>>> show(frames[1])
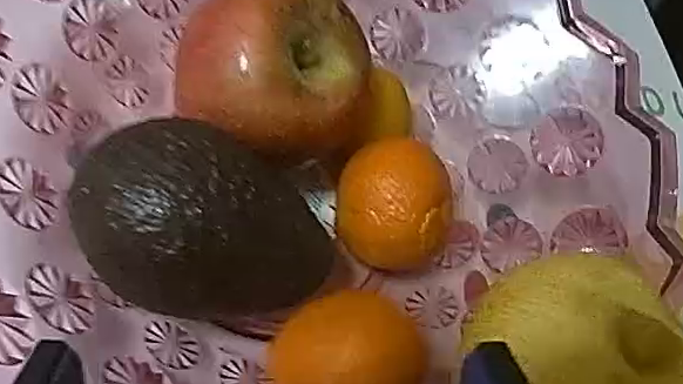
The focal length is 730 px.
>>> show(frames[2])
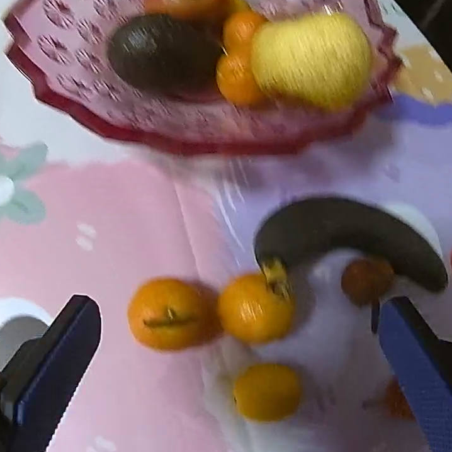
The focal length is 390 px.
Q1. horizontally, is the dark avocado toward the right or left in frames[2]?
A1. left

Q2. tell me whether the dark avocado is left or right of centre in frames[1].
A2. left

